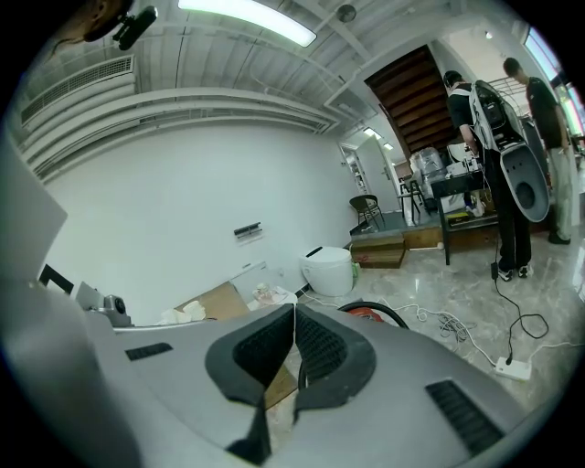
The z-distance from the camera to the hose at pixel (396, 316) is 0.610 metres.
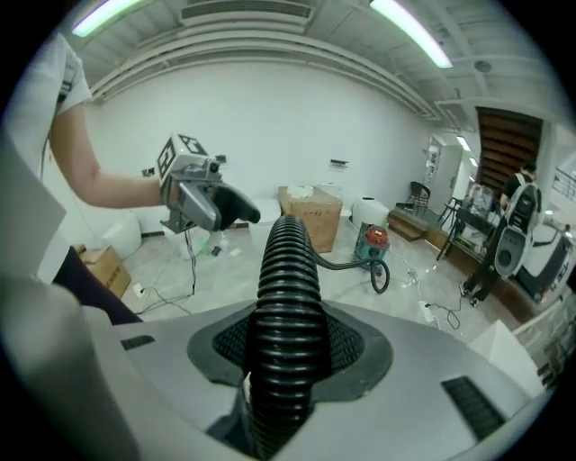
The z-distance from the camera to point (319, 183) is 2.088 metres.
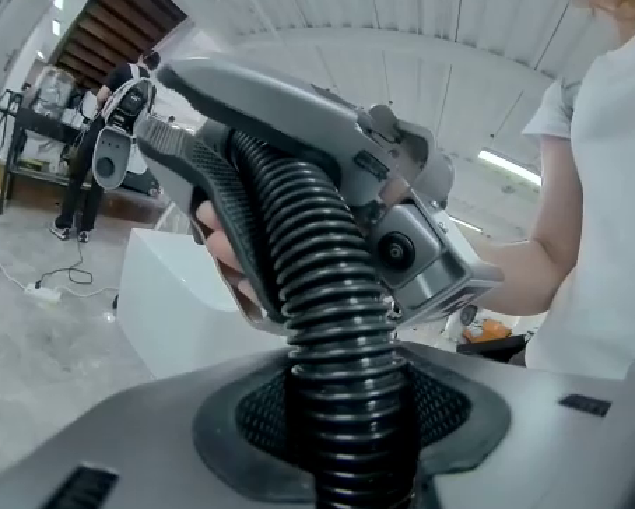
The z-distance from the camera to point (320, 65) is 2.198 metres.
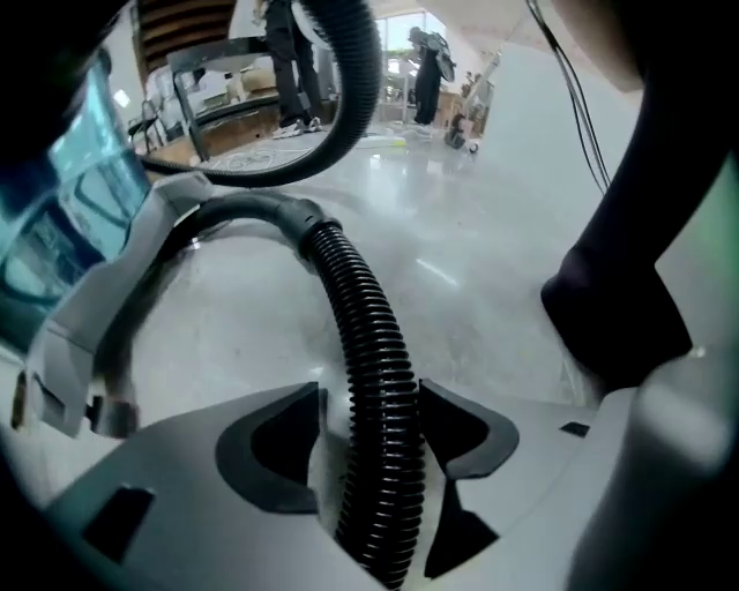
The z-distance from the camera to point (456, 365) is 0.131 metres.
